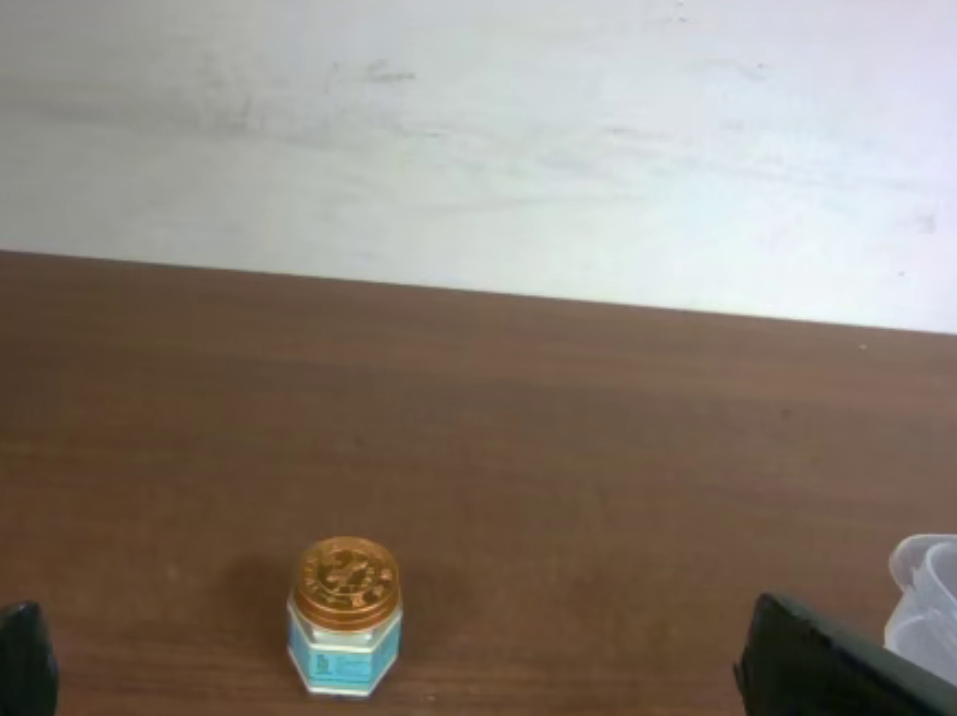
**Compute the depth of the small gold-lidded jar in camera coordinates. A rough figure will do.**
approx. 10in

**the small gold-lidded jar broader than 3.6in
Return a boolean.**
false

